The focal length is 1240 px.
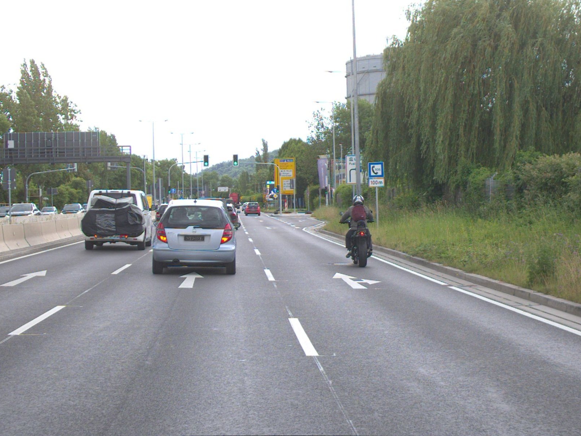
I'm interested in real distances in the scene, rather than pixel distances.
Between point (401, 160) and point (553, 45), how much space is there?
340 inches

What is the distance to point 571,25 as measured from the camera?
53954 millimetres

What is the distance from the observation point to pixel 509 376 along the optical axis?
442 inches

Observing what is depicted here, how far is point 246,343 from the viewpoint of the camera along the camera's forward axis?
13.8 metres

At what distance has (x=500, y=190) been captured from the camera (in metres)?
45.0

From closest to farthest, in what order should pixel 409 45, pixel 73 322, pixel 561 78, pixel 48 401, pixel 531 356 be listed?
pixel 48 401
pixel 531 356
pixel 73 322
pixel 561 78
pixel 409 45

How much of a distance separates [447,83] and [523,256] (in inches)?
1040

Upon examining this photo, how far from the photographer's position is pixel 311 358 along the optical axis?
12371mm

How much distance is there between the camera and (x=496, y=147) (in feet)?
172

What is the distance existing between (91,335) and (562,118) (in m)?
44.8

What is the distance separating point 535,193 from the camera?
39348 mm

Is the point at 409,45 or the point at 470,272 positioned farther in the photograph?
the point at 409,45

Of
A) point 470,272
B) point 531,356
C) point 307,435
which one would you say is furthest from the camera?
point 470,272

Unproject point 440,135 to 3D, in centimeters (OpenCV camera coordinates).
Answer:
(622, -341, 5177)

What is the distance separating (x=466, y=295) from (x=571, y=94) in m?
34.8

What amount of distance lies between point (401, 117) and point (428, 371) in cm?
4522

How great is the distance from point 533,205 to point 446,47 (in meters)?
18.4

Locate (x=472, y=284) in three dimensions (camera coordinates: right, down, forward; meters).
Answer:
(3.59, 1.31, 24.64)

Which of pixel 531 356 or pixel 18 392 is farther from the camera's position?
pixel 531 356

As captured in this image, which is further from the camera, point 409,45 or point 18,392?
point 409,45

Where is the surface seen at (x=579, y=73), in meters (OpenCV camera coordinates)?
(12.61, -6.23, 54.37)

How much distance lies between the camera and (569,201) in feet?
115

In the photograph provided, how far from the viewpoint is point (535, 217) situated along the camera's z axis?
113ft
